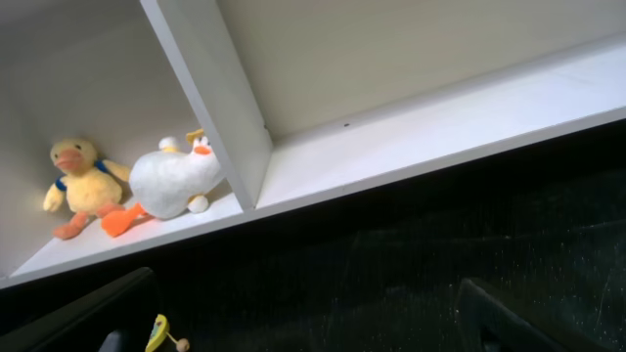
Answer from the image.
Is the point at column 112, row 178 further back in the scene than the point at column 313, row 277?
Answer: yes
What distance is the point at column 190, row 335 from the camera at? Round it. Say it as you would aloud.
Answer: thirty centimetres
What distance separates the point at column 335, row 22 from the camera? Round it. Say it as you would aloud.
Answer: thirty-eight centimetres
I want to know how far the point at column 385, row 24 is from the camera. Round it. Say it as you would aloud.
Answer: thirty-nine centimetres
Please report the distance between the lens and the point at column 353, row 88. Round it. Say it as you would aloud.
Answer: forty-three centimetres
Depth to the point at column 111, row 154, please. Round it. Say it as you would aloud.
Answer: forty-five centimetres
